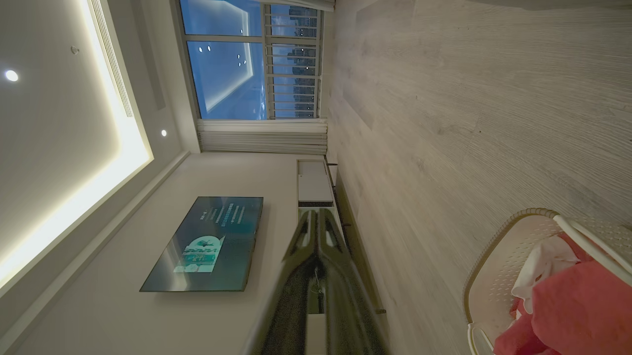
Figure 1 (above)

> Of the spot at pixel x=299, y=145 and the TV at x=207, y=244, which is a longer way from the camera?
the spot at pixel x=299, y=145
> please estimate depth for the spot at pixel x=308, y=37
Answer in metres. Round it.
approximately 3.6 m
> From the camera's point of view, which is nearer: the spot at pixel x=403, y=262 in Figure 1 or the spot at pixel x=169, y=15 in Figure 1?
the spot at pixel x=403, y=262 in Figure 1
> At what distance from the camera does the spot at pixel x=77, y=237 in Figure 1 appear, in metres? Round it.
approximately 2.1 m
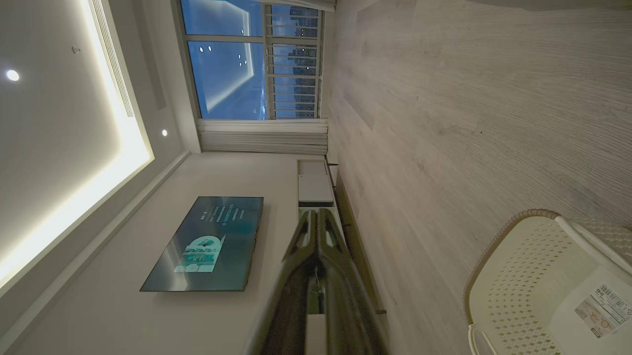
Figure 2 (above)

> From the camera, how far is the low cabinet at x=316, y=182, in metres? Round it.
approximately 2.4 m
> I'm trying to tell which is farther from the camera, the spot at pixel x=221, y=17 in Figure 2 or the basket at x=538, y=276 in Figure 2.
the spot at pixel x=221, y=17 in Figure 2
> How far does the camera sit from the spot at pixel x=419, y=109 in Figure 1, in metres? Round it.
approximately 1.0 m
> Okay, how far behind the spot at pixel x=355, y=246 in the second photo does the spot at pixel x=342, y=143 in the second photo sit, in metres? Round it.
approximately 0.6 m
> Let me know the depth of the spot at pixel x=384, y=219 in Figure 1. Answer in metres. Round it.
approximately 1.4 m
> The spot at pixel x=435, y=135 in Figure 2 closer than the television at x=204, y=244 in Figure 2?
yes
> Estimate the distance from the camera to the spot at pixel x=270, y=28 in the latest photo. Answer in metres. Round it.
approximately 3.6 m
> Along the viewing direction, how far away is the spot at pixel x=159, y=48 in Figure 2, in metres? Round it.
approximately 3.2 m
